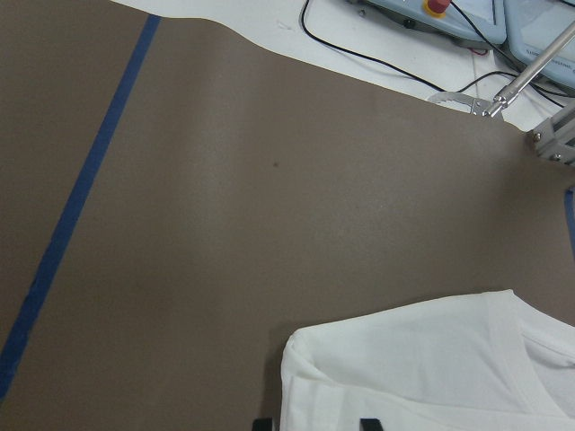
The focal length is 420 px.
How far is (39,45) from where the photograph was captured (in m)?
0.31

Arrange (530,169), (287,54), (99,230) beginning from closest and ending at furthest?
1. (99,230)
2. (530,169)
3. (287,54)

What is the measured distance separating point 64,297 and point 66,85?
0.510 ft

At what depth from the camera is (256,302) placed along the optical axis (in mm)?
267

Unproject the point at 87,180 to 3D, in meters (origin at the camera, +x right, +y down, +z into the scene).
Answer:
(-0.130, -0.025, 0.271)

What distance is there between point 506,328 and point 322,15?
46.7 centimetres

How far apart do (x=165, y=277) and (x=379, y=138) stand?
21.2 centimetres

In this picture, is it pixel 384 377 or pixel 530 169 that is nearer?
pixel 384 377

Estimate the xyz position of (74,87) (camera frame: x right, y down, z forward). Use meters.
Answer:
(-0.153, -0.094, 0.299)

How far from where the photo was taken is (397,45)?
596 millimetres

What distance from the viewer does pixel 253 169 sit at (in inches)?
12.22

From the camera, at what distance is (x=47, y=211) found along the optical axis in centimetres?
25.6

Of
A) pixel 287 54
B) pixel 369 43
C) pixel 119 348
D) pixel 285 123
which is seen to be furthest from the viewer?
pixel 369 43

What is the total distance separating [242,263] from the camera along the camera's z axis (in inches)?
10.85

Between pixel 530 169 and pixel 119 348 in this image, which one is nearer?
pixel 119 348

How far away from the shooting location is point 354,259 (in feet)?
0.99

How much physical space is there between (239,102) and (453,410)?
269 millimetres

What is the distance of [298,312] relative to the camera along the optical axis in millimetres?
272

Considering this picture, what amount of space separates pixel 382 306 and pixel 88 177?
215 mm

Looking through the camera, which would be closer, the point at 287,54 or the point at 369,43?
the point at 287,54

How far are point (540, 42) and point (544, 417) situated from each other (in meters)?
0.58

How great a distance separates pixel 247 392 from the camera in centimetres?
24.2

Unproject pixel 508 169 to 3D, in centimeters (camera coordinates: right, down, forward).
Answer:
(20.4, -4.5, 38.7)
